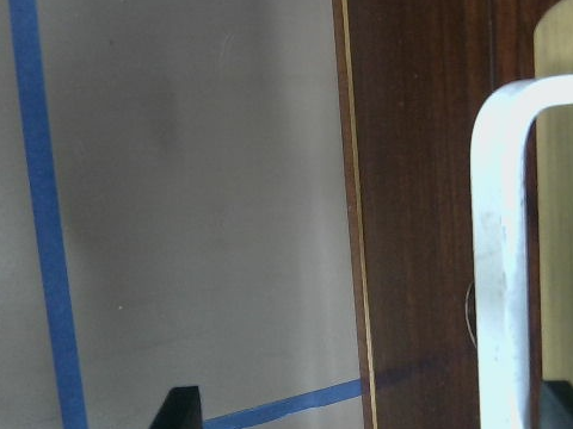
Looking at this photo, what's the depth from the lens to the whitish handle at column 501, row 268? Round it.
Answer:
about 6 inches
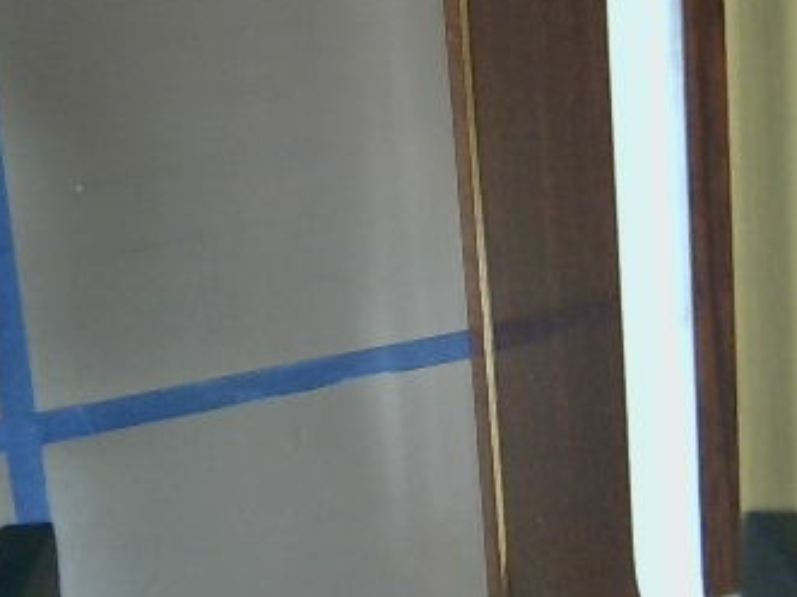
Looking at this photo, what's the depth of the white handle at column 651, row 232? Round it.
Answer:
about 8 inches
